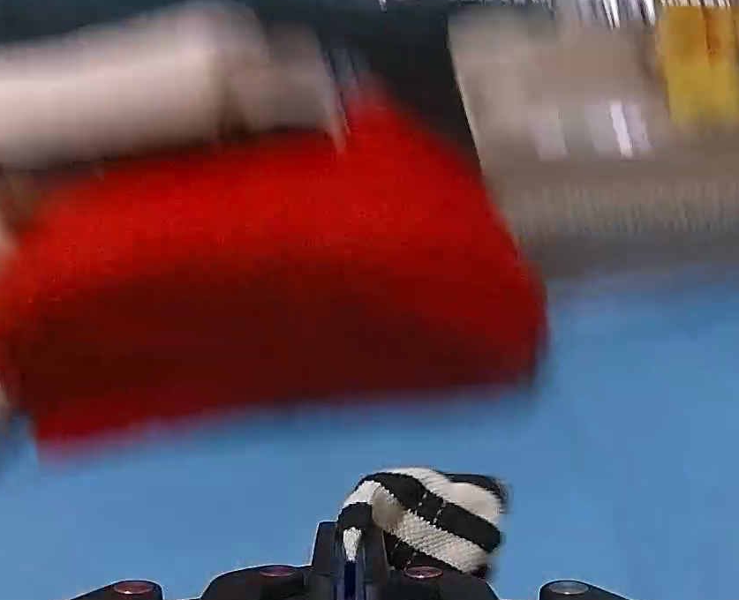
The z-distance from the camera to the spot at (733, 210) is 987 mm.
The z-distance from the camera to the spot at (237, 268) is 543 mm.
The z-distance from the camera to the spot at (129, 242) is 542 mm.
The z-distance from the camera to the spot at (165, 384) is 625 mm.
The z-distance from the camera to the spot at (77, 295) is 556 mm.
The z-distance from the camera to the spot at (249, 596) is 83 mm.
